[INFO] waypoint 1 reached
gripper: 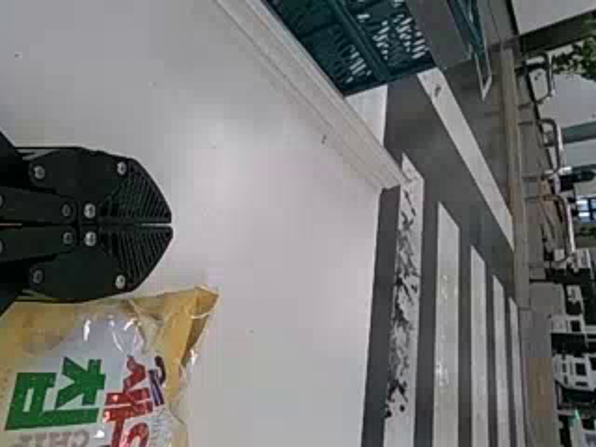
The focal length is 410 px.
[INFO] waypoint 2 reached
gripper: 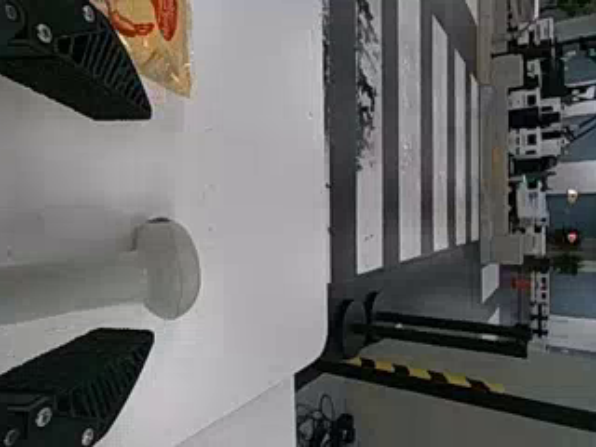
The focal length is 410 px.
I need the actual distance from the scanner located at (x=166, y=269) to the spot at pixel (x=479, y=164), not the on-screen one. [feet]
20.5 feet

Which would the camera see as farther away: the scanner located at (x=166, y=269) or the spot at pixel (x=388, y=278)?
the spot at pixel (x=388, y=278)

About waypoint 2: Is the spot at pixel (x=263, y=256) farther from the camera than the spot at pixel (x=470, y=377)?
no

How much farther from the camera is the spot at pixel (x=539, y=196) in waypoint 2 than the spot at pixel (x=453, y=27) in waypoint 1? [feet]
24.9 feet

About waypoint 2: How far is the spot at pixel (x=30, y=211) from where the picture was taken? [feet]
0.8 feet

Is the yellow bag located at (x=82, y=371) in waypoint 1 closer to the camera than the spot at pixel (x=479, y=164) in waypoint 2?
yes

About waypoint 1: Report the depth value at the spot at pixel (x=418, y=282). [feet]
8.8 feet

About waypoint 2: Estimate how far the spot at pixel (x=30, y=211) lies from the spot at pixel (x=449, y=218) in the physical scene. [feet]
14.6 feet

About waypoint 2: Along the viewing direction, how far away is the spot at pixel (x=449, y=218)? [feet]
14.2 feet

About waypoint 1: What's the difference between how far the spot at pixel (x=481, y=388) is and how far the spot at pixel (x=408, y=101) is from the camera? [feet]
2.3 feet

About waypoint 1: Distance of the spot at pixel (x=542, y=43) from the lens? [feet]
28.9 feet

